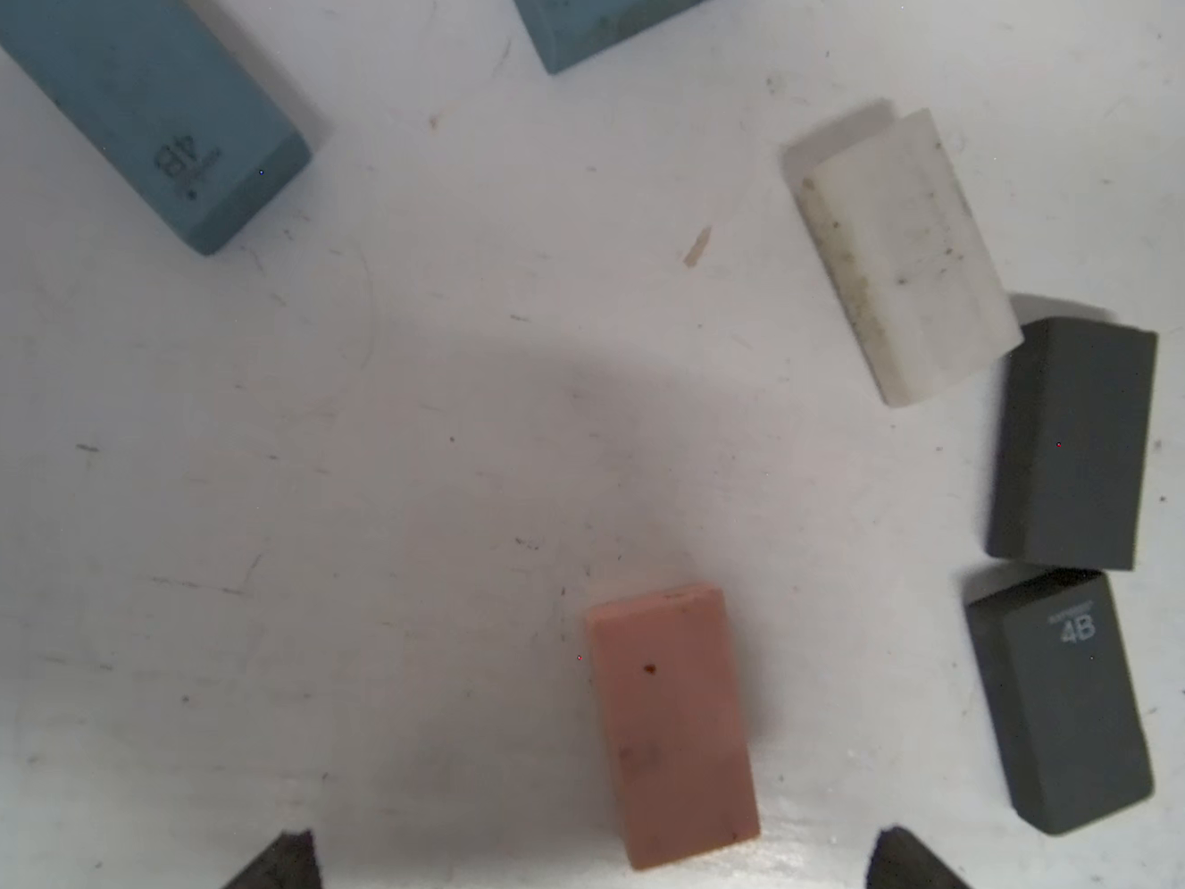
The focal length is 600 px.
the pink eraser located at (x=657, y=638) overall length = 4 cm
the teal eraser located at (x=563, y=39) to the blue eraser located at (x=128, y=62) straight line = 7 cm
